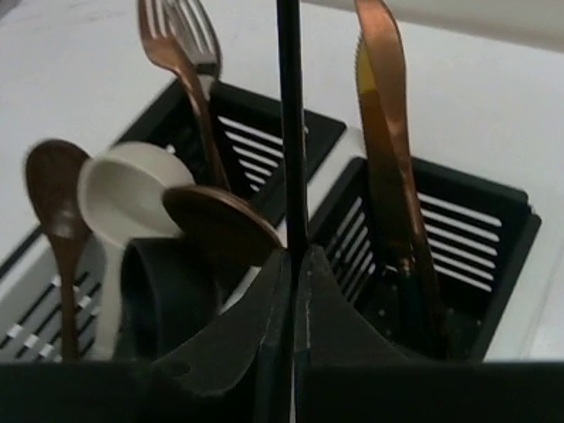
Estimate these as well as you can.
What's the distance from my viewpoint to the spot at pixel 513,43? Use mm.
roughly 453 millimetres
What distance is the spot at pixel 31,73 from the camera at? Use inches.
roughly 22.3 inches
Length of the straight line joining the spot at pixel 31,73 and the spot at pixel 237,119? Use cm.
roughly 36.1 centimetres
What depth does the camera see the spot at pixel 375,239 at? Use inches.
roughly 11.4 inches
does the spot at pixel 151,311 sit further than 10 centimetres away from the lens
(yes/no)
yes
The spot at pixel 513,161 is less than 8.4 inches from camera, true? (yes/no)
no
